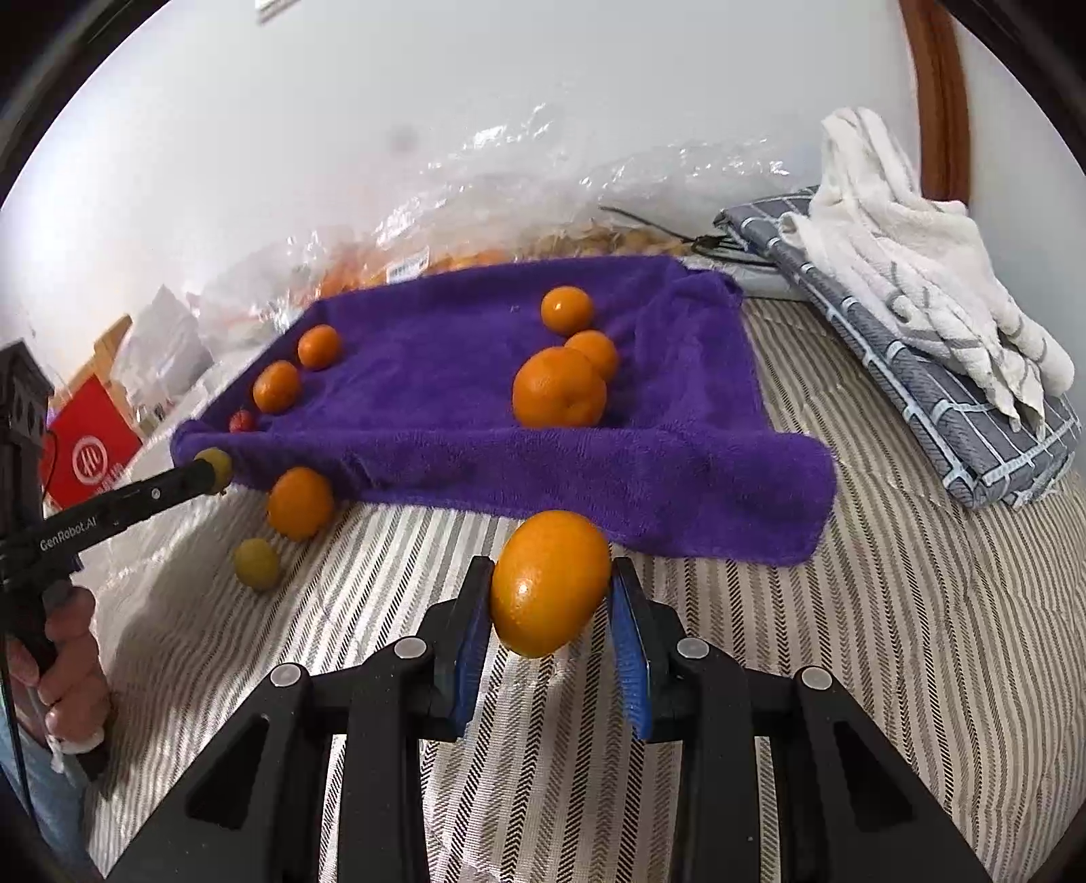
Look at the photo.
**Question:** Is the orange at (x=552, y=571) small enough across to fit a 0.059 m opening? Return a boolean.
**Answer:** true

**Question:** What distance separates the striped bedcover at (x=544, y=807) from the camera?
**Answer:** 0.090 m

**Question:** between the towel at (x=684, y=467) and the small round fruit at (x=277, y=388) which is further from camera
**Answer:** the small round fruit

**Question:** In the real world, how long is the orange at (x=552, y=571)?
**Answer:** 0.040 m

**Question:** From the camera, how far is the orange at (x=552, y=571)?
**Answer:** 0.100 m

